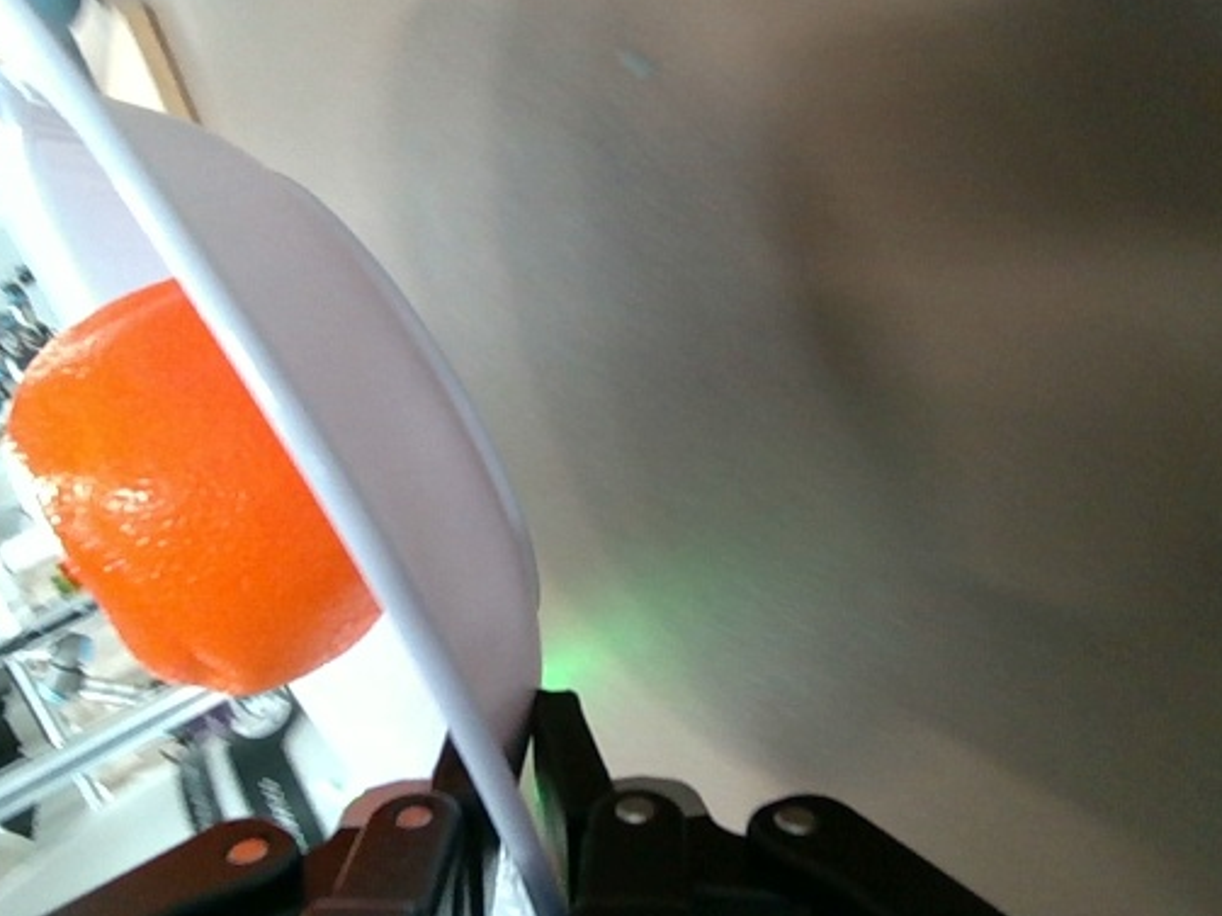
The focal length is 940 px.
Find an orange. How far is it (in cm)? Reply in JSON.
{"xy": [183, 511], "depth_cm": 13.2}
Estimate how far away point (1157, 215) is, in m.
0.10
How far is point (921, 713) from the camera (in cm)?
17.6
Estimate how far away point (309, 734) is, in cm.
63.1
